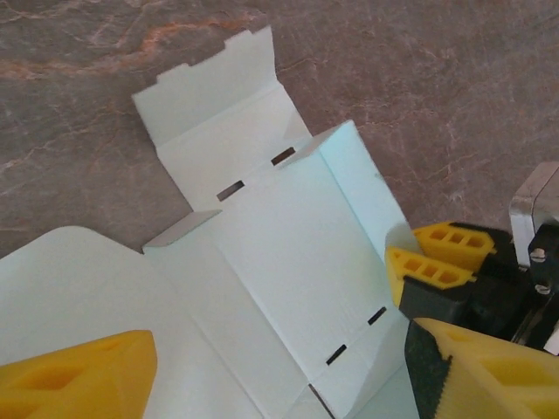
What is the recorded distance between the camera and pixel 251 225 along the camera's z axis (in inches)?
9.33

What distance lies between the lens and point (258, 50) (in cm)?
25.3

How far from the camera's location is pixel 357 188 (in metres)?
0.258

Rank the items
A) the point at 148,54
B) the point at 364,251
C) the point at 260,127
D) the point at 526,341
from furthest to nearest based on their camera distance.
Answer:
1. the point at 364,251
2. the point at 260,127
3. the point at 148,54
4. the point at 526,341

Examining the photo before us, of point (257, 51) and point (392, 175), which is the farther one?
point (392, 175)

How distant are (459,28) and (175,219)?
1.262ft

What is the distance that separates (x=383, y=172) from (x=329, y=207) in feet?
0.236

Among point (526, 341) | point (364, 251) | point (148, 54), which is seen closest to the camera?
point (526, 341)

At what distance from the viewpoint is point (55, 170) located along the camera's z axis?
184mm

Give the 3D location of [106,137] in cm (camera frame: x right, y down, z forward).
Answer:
(-9.8, -4.2, 19.8)

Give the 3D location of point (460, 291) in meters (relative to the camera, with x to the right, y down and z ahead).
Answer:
(0.105, 0.046, 0.193)

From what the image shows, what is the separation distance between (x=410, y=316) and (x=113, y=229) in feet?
0.646

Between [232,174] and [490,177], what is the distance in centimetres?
31.2

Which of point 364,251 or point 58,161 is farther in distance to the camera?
point 364,251

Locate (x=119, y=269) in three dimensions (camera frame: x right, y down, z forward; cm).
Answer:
(-8.9, 3.4, 19.5)

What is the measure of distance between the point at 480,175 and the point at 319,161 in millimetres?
223

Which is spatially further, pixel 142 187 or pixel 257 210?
pixel 257 210

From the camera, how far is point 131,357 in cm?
7.8

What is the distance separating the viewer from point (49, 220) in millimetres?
181

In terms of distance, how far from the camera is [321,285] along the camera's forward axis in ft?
0.852

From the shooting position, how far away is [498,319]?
0.581 feet

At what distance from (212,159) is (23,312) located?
0.133m

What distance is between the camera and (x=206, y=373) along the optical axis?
213 millimetres
